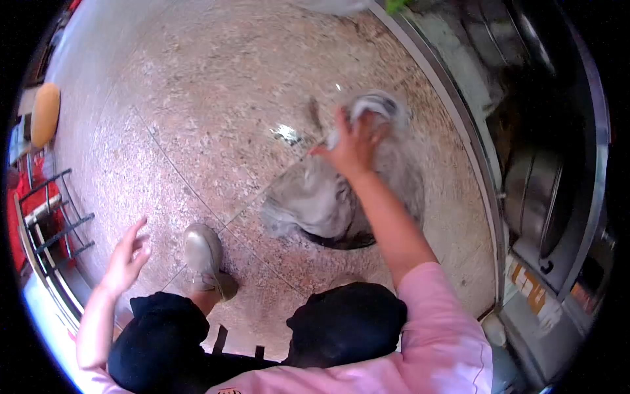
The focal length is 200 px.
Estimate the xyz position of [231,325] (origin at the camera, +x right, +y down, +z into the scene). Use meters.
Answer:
(-0.309, 0.501, 0.580)

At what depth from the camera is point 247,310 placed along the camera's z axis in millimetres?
552

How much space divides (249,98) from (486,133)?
53.0 cm

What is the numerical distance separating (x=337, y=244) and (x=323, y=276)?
0.109 metres

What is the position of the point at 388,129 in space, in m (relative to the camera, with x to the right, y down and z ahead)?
(0.152, -0.127, 0.385)

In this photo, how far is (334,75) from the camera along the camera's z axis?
13.91 inches

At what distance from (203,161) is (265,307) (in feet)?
1.522

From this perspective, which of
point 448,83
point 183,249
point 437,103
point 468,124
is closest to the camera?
point 448,83

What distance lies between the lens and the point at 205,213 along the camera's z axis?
0.443 m

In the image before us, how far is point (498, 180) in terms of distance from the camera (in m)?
0.352

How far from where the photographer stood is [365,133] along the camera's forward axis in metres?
0.370

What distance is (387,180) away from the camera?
41.4 centimetres

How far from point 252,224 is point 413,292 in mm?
365

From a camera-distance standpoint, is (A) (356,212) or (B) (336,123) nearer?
(B) (336,123)

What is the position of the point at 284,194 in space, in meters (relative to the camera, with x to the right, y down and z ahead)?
(-0.063, 0.007, 0.422)

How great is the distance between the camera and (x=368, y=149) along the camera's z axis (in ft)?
1.238

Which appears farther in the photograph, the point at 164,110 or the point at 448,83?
the point at 164,110

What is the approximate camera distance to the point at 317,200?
41.8cm

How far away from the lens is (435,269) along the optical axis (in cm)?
23.5

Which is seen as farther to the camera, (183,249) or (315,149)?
(183,249)

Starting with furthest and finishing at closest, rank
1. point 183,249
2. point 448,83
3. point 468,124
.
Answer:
point 183,249 > point 468,124 > point 448,83

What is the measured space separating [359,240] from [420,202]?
0.177 m

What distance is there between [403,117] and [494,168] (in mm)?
271
